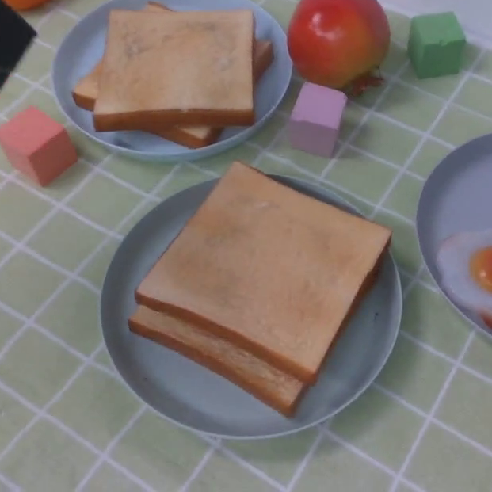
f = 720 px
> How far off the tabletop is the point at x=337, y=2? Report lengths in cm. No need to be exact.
8 centimetres.
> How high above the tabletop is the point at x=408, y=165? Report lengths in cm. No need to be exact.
0 centimetres.
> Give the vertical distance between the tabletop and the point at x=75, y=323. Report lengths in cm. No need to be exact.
0 centimetres.
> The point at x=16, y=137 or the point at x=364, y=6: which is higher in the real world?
The point at x=364, y=6.
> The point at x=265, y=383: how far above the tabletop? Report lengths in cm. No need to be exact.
2 centimetres.
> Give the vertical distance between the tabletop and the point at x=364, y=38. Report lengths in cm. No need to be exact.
6 centimetres.
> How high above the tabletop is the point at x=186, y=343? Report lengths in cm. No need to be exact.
2 centimetres.
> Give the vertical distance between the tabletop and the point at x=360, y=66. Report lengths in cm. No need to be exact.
4 centimetres.
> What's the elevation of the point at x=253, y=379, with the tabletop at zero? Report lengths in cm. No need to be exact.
2 centimetres.
